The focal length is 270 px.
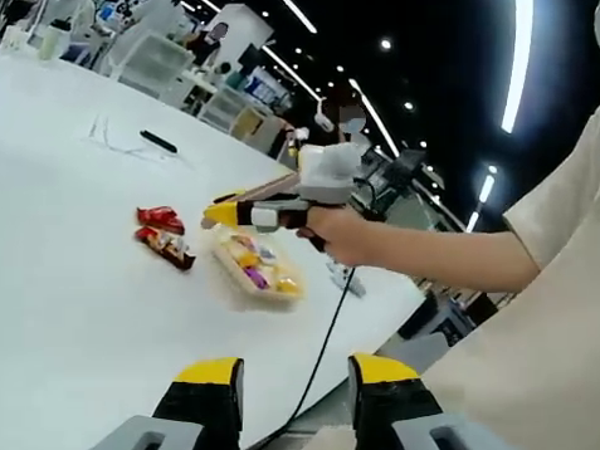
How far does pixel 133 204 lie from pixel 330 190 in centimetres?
31.1

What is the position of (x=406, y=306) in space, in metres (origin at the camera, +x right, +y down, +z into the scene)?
(0.492, 0.368, 1.115)

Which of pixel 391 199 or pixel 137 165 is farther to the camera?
pixel 391 199

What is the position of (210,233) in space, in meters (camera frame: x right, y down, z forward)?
(-0.168, 0.015, 0.483)

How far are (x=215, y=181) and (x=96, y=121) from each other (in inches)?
14.39

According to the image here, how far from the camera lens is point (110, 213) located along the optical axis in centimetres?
31.7

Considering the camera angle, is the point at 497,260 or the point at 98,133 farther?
the point at 98,133

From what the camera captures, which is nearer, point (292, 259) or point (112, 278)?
point (112, 278)

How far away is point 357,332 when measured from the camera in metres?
0.582

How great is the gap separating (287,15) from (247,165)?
501.7 cm

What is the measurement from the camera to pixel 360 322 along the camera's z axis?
0.635 meters

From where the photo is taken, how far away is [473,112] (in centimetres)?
293.2

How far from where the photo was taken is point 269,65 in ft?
15.922

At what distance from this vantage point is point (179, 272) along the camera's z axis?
0.344m

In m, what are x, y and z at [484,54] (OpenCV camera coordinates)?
(2.005, -1.849, 1.905)

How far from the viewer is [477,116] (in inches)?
115.14

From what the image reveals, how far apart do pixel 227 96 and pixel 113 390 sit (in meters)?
3.252

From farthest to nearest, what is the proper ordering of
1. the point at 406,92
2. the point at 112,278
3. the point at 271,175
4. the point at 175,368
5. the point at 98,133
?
1. the point at 406,92
2. the point at 271,175
3. the point at 98,133
4. the point at 112,278
5. the point at 175,368

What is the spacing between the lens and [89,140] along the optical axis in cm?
39.0

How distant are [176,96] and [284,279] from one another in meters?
2.749

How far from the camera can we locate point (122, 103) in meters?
0.636

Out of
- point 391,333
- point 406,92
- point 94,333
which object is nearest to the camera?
point 94,333

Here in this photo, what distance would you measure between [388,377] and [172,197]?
0.496 metres
